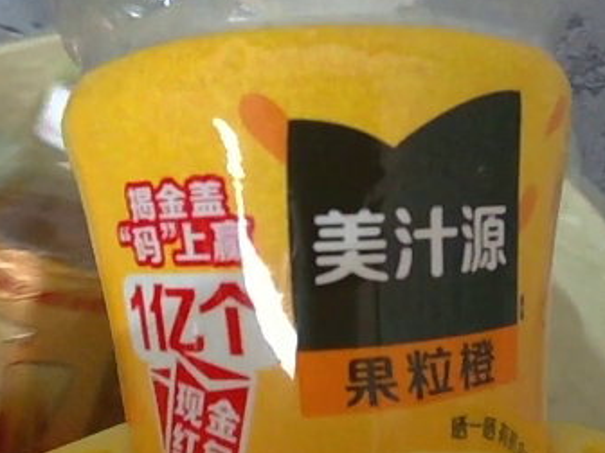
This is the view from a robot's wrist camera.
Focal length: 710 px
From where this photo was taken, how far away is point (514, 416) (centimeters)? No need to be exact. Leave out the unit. 7
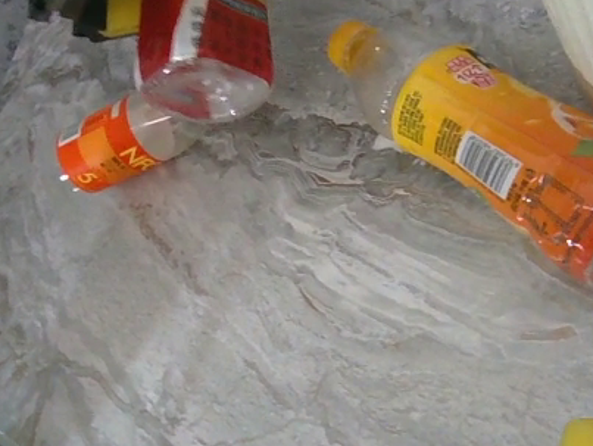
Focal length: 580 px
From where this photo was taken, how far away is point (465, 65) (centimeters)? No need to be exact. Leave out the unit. 29
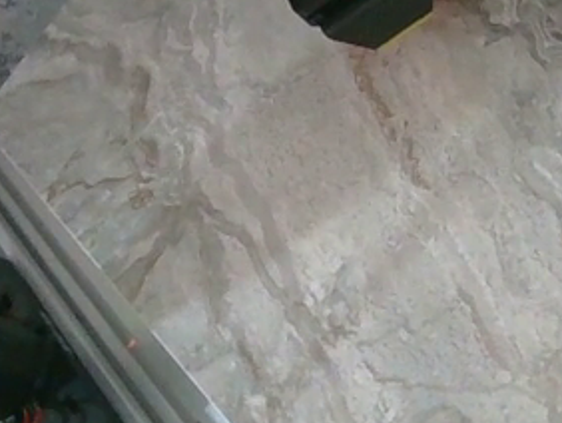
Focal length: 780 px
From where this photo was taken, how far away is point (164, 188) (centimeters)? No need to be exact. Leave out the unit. 53
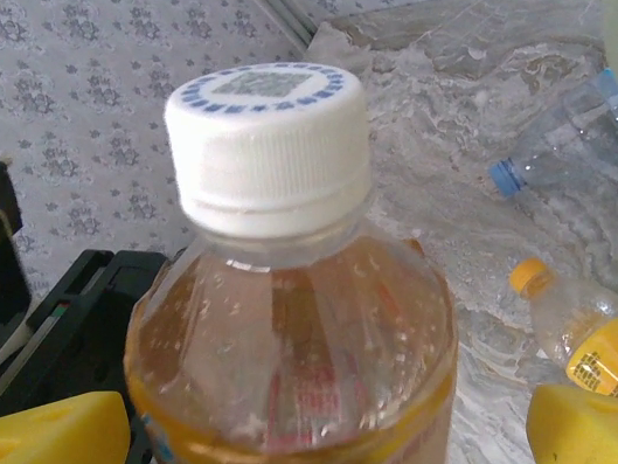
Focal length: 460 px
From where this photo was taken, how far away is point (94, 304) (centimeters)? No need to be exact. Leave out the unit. 14
